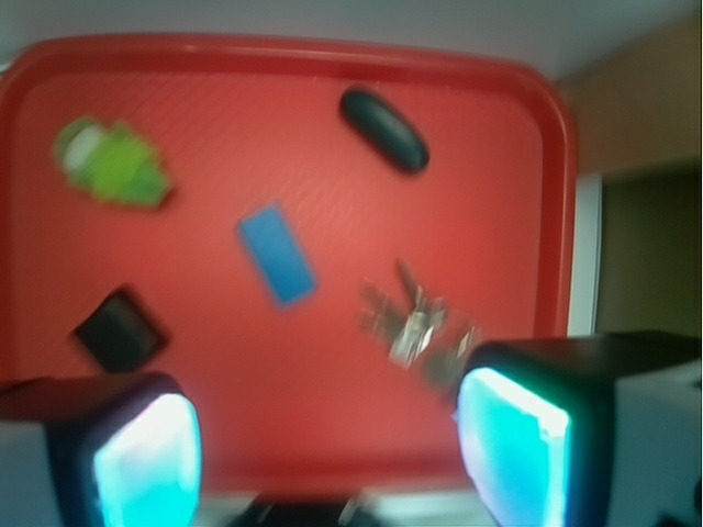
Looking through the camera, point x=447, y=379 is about 27 cm away.
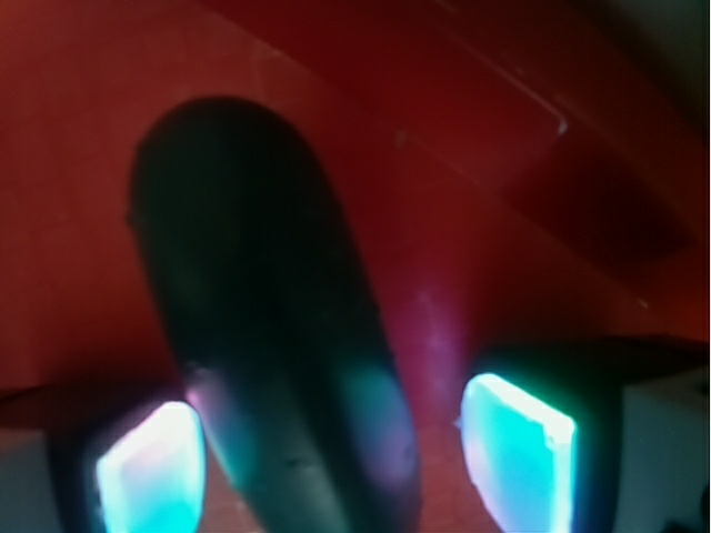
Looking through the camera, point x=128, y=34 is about 4 cm away.
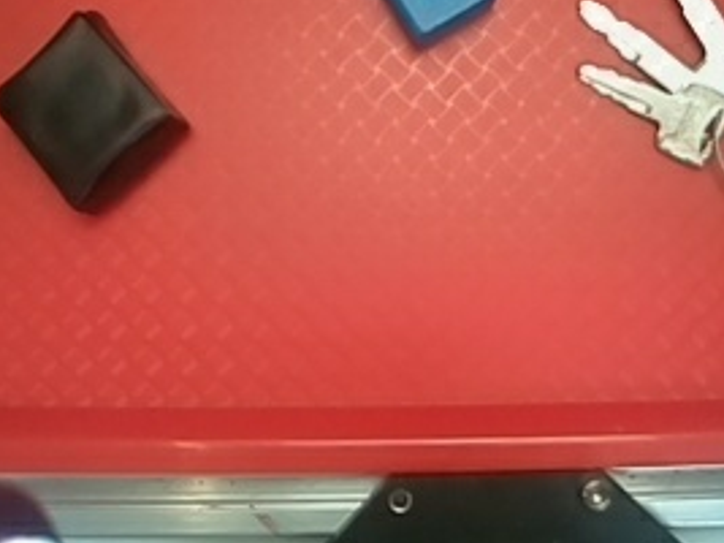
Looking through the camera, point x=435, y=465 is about 29 cm away.
